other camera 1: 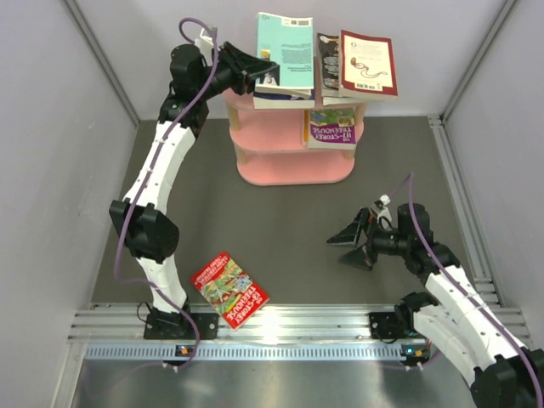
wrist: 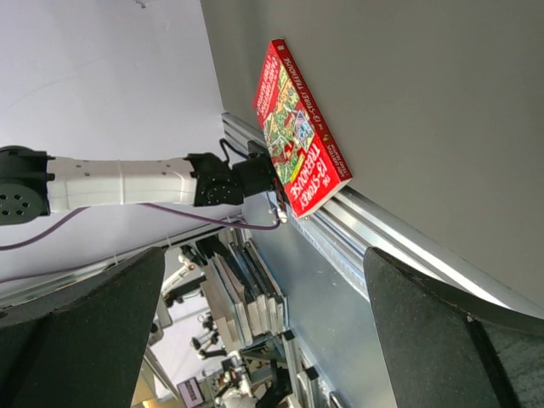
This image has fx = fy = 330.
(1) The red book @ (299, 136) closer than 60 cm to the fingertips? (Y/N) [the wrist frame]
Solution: Y
